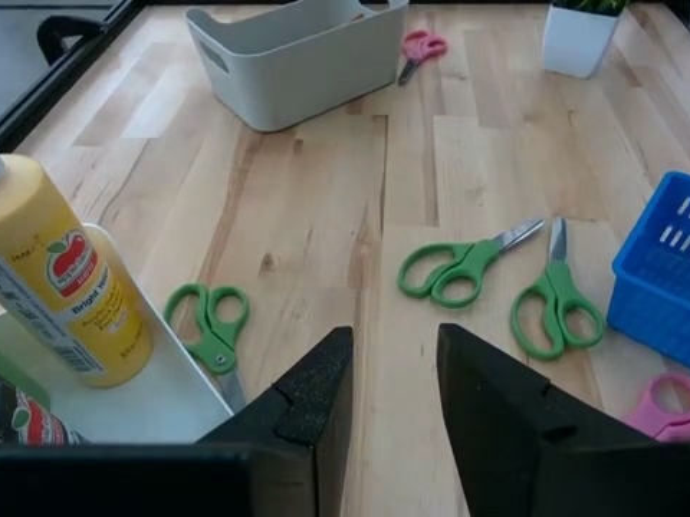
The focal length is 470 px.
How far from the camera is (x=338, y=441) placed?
0.077m

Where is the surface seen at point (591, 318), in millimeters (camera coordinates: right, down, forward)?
(160, 39, 298)

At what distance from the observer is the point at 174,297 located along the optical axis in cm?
32.1

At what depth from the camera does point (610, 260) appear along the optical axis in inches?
12.99

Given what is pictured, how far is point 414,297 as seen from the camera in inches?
12.47

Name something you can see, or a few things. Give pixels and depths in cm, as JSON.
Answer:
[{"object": "yellow-orange bottle", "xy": [22, 257], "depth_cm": 19.3}]

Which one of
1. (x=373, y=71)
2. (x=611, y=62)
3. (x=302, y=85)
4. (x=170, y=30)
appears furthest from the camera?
(x=170, y=30)

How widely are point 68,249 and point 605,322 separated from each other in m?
0.308

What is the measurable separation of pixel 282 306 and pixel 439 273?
4.35 inches

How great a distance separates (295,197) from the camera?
0.391 meters

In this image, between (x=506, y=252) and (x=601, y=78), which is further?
(x=601, y=78)

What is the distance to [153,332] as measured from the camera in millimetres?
289

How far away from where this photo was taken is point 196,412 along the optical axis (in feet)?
0.877

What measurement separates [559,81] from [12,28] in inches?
136.94

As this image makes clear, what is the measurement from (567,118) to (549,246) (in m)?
0.178

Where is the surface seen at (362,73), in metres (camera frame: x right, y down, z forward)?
(0.018, -0.184, 0.465)

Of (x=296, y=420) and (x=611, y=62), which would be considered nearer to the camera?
(x=296, y=420)

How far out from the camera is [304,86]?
1.421ft
